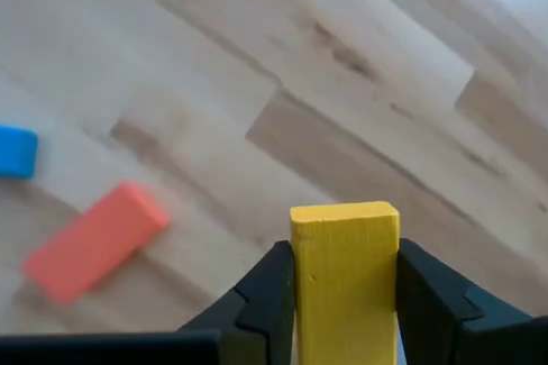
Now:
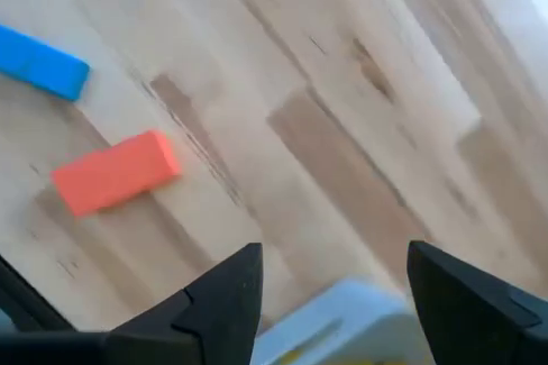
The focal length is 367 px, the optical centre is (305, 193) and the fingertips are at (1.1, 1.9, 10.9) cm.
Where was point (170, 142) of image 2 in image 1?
[146, 191]
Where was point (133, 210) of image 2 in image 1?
[126, 276]
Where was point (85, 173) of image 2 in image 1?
[59, 252]
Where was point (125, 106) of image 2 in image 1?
[87, 166]
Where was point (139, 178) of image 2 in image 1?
[124, 239]
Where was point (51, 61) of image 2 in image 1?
out of view
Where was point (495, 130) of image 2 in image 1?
[492, 79]
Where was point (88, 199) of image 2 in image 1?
[73, 280]
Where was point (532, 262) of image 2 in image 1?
out of view
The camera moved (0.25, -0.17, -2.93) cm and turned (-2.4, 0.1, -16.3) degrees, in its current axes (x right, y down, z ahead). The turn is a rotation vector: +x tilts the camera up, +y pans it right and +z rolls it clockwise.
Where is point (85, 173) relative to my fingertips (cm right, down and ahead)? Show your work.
In image 1: (59, 252)
Lens distortion: small
Corrected for the turn = (59, 252) rotated by (2.4, -0.1, 16.3) degrees = (54, 165)
Parallax in x = 54 - 85 = -31 px
Pixels from centre = 54 - 305 = -251 px
Depth = (focal length * move right - pixels from centre * move ahead) / parallax = (367 * 0.25 - (-251) * (-2.93)) / (-31) = (91.75 - 735.43) / (-31) = -643.68 / (-31) = 20.8 cm
Right of the camera = (x - centre x) * depth / focal length = (85 - 305) * 20.8 / 367 = -12.5 cm
Down from the camera = (y - centre y) * depth / focal length = (173 - 193) * 20.8 / 367 = -1.1 cm
Offset = (right, down, depth) - fingertips = (-12.5, -1.1, 20.8) - (1.1, 1.9, 10.9) = (-13.6, -3.0, 9.9) cm
Would closing now pinch that exact spot? no
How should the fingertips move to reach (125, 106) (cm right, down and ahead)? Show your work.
In image 1: (87, 166)
Lens distortion: small
Corrected for the turn = (87, 166) rotated by (2.4, -0.1, 16.3) degrees = (103, 90)
Parallax in x = 103 - 125 = -22 px
Pixels from centre = 103 - 305 = -202 px
Depth = (focal length * move right - pixels from centre * move ahead) / parallax = (367 * 0.25 - (-202) * (-2.93)) / (-22) = (91.75 - 591.86) / (-22) = -500.11 / (-22) = 22.7 cm
Right of the camera: about -11.3 cm
Down from the camera: about -5.5 cm
Offset = (right, down, depth) - fingertips = (-11.3, -5.5, 22.7) - (1.1, 1.9, 10.9) = (-12.4, -7.4, 11.8) cm
Would closing now pinch that exact spot? no
